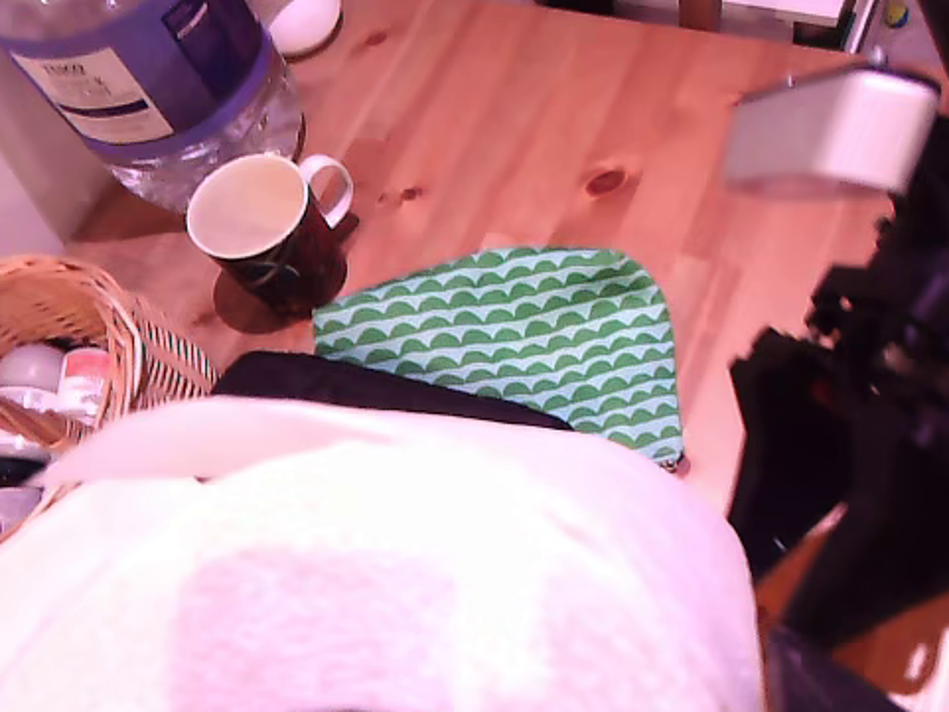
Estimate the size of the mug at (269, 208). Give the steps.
Physical size ≈ 9.9 cm
Opposite edges: (269, 154), (269, 306)
Size in pixels = 306 - 154 = 152 px
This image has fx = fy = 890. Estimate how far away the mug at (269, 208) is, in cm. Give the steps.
Distance = focal length × physical size / size in pixels = 890 × 9.9 / 152 = 58.0 cm
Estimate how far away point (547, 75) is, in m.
0.696
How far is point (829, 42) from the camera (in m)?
1.265
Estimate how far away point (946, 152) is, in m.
0.243
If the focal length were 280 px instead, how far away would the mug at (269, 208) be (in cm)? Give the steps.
Distance = focal length × physical size / size in pixels = 280 × 9.9 / 152 = 18.2 cm
